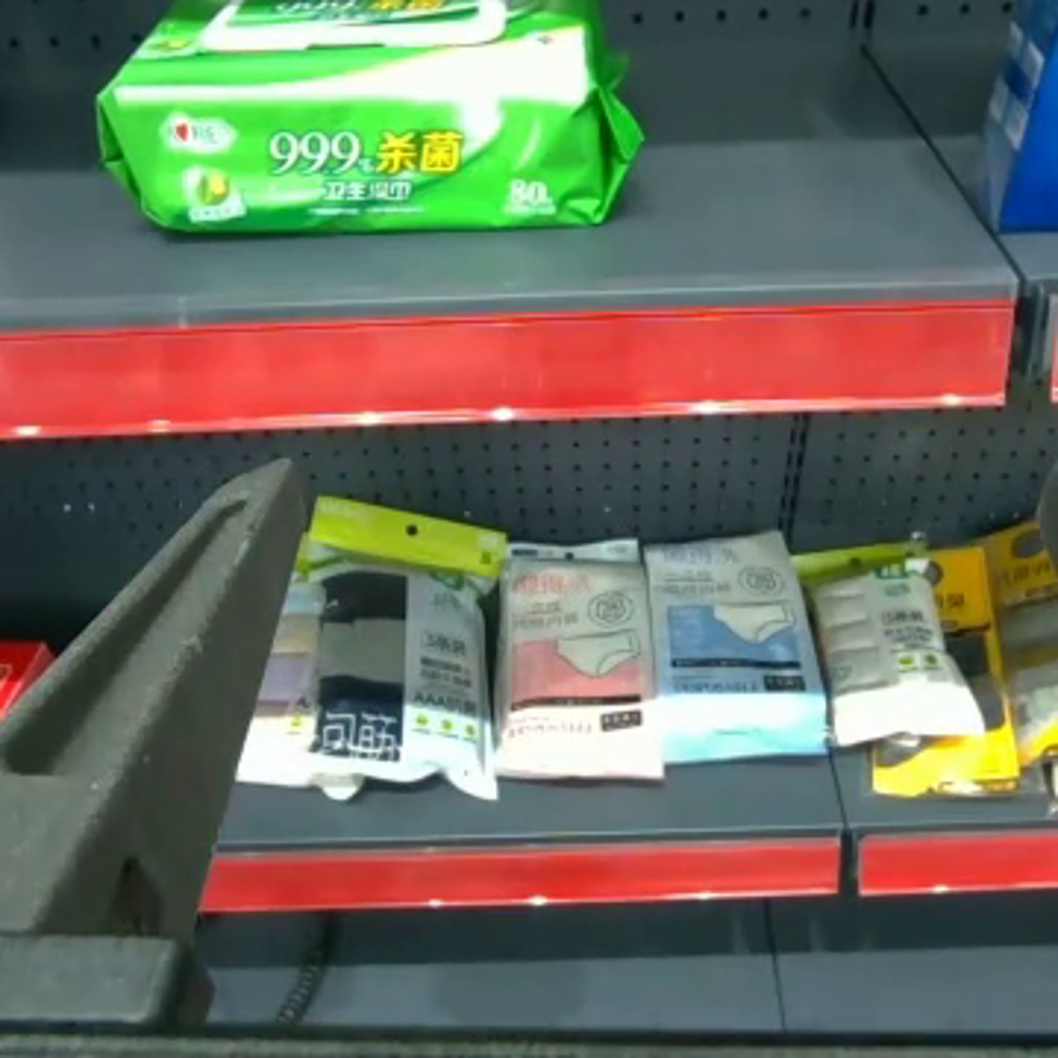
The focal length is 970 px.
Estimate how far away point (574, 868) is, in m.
0.667
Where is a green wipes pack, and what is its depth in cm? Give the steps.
Location: (368, 124)
Endpoints: (98, 116), (633, 116)
Apparent span = 633 - 98 = 535 px
Physical span: about 20.3 cm
Depth = focal length * physical span / apparent span = 970 * 20.3 / 535 = 36.8 cm
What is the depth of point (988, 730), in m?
0.682
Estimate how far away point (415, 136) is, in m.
0.376
